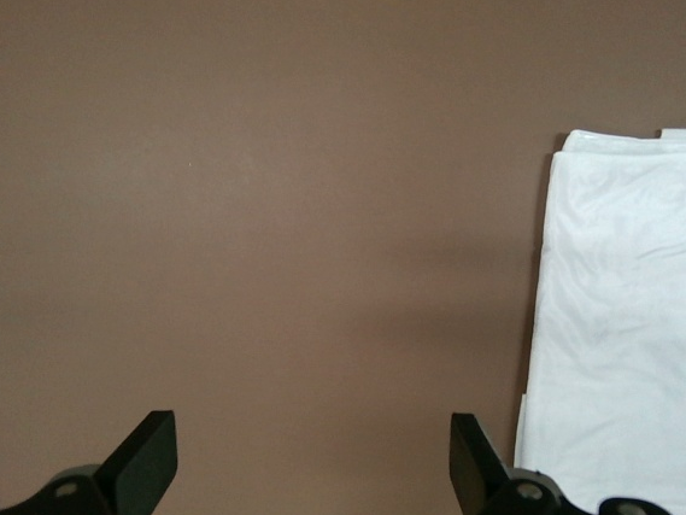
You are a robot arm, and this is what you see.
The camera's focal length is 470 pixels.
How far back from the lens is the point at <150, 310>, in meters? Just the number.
0.599

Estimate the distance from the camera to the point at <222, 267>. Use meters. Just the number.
0.592

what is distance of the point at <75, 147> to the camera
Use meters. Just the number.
0.583

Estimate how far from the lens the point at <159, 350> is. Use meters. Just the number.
0.603

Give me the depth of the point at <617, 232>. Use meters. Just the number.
0.570

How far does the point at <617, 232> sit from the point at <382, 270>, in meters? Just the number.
0.292

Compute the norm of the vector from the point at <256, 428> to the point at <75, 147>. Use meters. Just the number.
0.426

